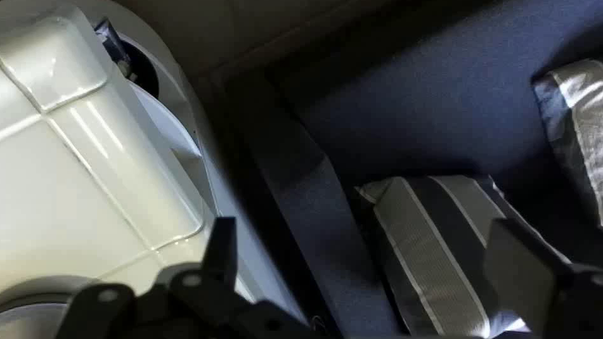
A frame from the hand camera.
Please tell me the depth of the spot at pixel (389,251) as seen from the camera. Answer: Its depth is about 98.7 cm.
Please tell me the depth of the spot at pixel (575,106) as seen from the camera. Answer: Its depth is about 87.3 cm.
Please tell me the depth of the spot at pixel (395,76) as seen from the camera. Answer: Its depth is about 82.2 cm.
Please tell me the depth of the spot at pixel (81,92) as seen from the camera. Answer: Its depth is about 30.3 cm.
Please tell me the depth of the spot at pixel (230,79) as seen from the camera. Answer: Its depth is about 93.7 cm.
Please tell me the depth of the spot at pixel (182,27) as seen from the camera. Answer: Its depth is about 88.3 cm.
